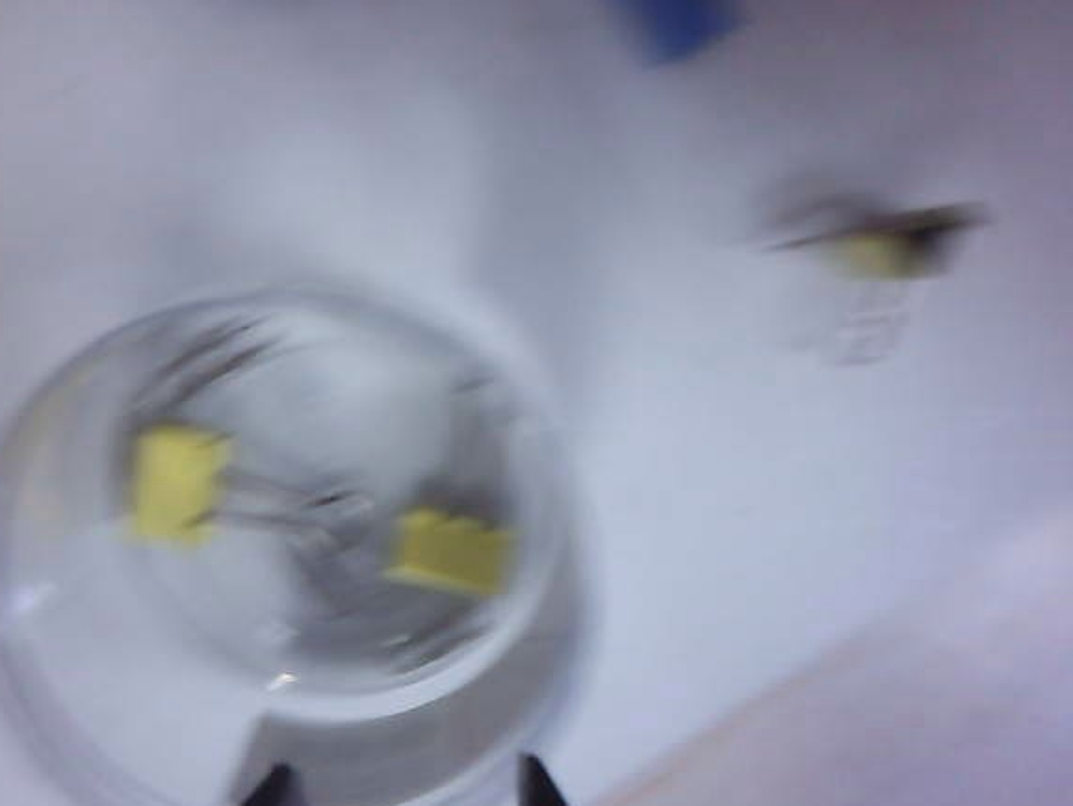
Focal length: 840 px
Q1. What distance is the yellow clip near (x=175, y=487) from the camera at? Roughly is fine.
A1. It's 18 cm away.

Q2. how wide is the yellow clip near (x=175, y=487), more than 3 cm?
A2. no

